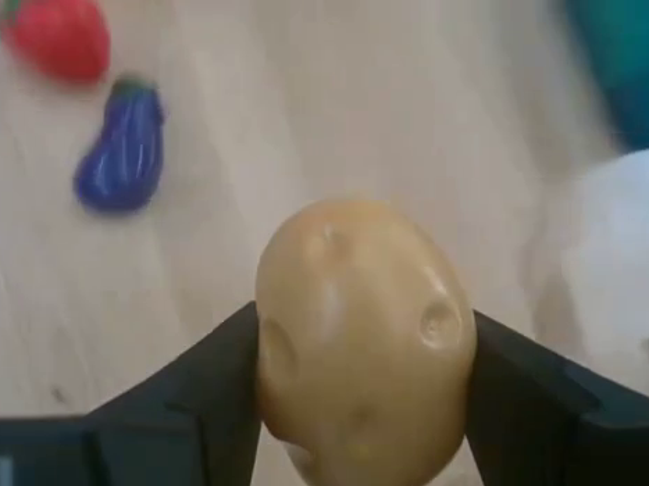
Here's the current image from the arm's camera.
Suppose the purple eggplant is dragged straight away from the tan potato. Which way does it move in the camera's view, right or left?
Left.

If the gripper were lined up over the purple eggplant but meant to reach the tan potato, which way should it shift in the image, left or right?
Right.

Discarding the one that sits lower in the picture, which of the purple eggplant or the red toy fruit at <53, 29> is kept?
The red toy fruit.

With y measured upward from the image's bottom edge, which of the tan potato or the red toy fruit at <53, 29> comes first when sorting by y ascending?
The tan potato.

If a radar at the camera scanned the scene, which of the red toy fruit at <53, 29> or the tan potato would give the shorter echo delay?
The tan potato.

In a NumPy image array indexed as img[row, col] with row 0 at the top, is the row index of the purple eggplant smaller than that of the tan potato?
Yes.

